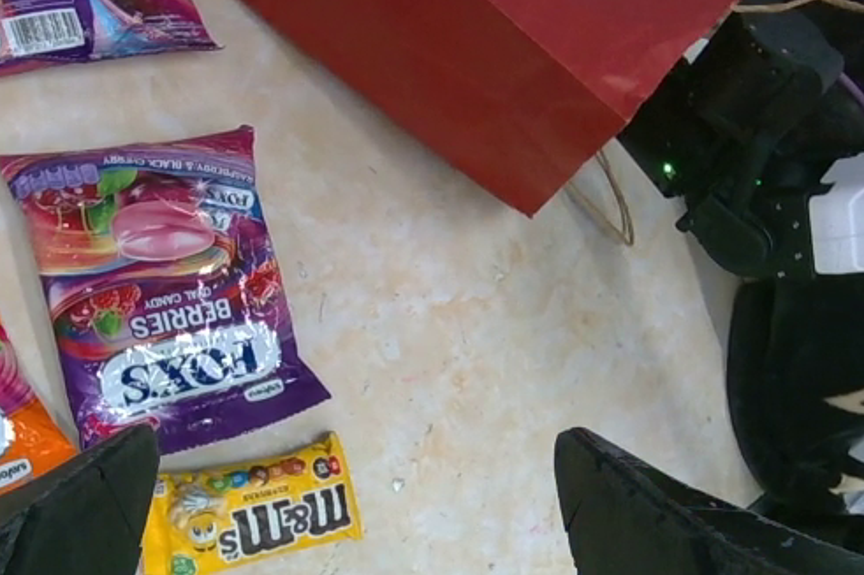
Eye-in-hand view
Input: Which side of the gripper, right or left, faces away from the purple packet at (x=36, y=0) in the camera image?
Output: right
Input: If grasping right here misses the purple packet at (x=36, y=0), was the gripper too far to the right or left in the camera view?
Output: right
